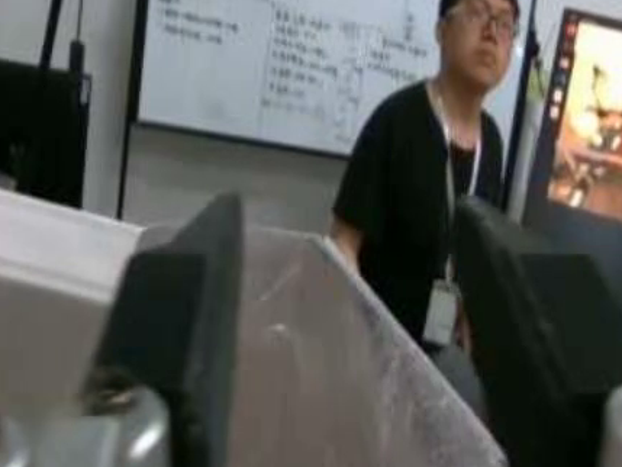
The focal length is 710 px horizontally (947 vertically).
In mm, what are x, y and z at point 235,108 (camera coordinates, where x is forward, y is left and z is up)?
(2479, 270, 337)

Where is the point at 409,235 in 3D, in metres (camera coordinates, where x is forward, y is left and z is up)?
(1.758, -0.243, -0.002)

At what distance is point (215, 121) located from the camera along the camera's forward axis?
2.467 metres

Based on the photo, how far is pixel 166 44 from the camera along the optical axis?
7.729 feet

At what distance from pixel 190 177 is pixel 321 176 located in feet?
1.711

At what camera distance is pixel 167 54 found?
2.365m

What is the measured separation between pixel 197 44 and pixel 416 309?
3.558 feet

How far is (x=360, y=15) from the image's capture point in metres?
2.562

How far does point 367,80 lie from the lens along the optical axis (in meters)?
2.622

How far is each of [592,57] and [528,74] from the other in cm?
165.2

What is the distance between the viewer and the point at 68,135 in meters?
2.456

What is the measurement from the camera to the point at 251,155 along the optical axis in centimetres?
271.3

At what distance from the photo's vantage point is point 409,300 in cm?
179.7

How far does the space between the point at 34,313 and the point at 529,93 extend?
270.8 centimetres

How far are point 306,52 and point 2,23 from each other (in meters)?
1.071

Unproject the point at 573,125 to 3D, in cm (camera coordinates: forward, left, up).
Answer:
(122.6, -45.3, 14.2)

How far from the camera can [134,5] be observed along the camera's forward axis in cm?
245.0
